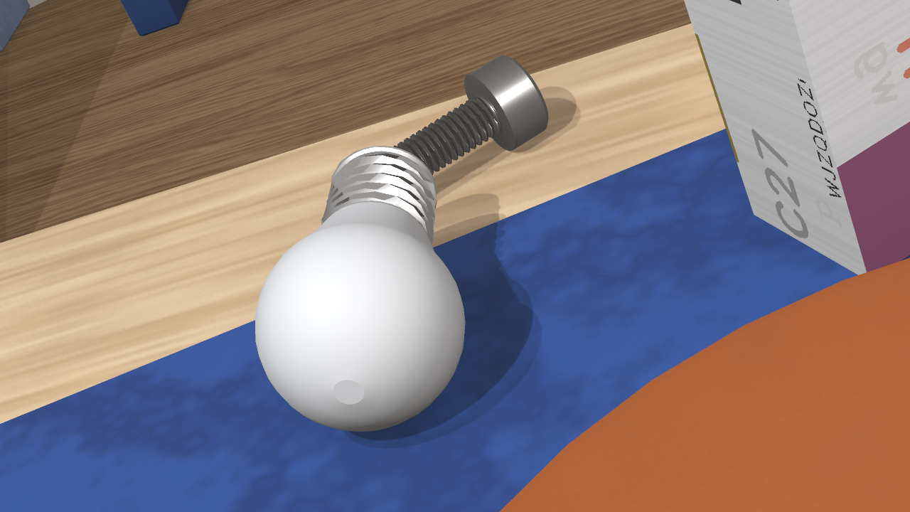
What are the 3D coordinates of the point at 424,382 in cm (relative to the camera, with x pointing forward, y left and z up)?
(31.5, 0.6, -2.5)

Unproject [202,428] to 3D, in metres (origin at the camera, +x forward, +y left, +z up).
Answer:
(0.360, 0.058, -0.039)

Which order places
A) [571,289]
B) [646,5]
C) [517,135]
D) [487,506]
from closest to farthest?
1. [487,506]
2. [571,289]
3. [517,135]
4. [646,5]

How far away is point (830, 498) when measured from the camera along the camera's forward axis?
25.8cm

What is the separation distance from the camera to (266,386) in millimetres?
364

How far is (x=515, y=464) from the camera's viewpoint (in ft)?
1.014

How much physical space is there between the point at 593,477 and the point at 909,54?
102 mm

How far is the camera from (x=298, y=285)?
0.312 meters

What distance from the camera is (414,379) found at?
0.313 meters

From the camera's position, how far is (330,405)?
1.029 ft

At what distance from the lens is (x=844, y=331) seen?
0.274 meters

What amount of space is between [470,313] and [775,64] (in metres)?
0.096

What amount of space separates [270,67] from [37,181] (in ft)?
1.152

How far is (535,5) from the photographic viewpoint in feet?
6.545

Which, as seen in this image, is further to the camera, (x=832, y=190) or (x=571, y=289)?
(x=571, y=289)

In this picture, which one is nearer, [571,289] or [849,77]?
[849,77]

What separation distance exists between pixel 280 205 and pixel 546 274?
10.5 centimetres
